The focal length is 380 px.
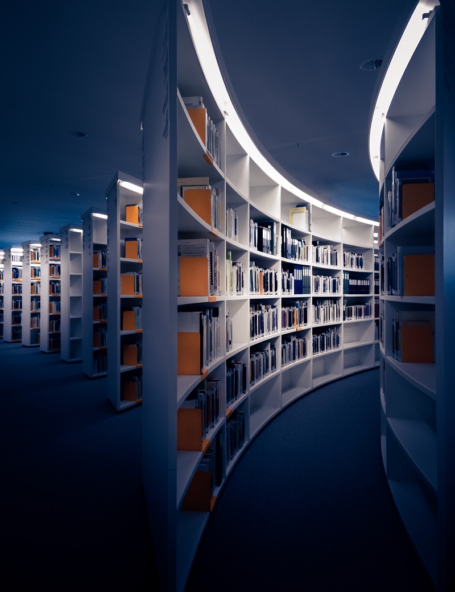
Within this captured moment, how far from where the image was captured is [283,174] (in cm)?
396

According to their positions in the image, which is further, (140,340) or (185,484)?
(140,340)

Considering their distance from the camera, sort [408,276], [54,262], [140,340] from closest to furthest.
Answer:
[408,276] < [140,340] < [54,262]

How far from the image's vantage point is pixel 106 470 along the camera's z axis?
281 cm

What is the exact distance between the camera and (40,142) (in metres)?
4.29

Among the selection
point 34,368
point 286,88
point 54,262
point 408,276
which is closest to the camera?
point 408,276

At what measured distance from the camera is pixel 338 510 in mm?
2293

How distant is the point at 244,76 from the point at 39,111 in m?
2.00

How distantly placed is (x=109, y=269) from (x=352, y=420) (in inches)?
125

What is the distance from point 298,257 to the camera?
4754 mm

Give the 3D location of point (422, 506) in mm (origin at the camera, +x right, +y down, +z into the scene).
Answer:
(1139, 1229, 2244)

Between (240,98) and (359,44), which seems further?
(240,98)

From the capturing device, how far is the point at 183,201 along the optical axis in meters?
1.69

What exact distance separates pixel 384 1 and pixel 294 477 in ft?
9.78

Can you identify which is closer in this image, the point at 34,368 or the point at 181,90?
the point at 181,90

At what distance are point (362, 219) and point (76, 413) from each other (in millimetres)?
5148

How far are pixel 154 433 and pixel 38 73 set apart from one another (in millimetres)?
2813

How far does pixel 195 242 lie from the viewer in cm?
222

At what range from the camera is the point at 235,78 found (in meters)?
2.88

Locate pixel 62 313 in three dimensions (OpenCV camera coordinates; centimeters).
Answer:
(-321, 34, 746)

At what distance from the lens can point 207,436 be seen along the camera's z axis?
2.19 m

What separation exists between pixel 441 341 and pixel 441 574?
3.14 ft

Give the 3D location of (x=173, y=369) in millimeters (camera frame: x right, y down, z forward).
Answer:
(-215, 292, 1532)
